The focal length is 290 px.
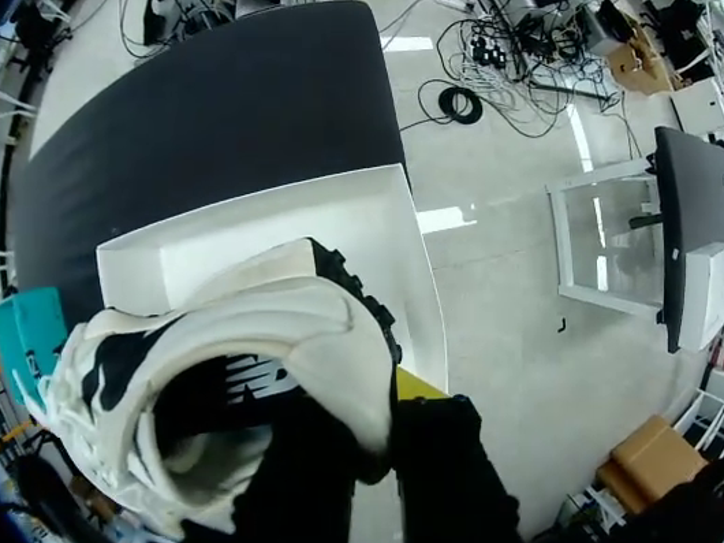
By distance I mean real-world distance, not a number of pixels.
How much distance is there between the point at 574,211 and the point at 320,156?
4.206 ft

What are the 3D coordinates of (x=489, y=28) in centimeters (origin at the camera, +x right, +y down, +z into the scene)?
(66.8, -131.4, 101.4)

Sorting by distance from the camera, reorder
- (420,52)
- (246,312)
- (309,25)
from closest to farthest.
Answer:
1. (246,312)
2. (309,25)
3. (420,52)

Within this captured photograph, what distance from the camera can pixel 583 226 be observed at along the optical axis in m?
1.085

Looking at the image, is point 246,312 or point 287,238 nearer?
point 246,312

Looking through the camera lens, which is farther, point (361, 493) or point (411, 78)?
point (361, 493)

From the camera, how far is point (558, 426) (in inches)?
50.67

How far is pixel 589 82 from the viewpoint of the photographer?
3.205ft

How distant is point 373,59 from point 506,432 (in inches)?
67.64

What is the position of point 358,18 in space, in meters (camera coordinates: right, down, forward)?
(-0.014, -0.432, 0.351)

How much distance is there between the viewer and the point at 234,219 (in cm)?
33.5

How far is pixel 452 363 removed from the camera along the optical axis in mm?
1213

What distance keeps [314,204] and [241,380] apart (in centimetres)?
30.3

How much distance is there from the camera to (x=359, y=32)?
35.5 cm

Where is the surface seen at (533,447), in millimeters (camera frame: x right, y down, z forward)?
(1037, 1107, 1297)

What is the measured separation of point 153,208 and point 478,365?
134.1 centimetres

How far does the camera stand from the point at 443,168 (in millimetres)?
1127

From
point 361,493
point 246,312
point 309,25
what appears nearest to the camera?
point 246,312

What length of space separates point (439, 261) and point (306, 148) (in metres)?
0.898

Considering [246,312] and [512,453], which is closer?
[246,312]

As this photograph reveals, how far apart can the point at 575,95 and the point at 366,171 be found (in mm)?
1703

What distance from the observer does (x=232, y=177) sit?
0.375 meters

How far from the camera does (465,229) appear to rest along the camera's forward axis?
3.793ft
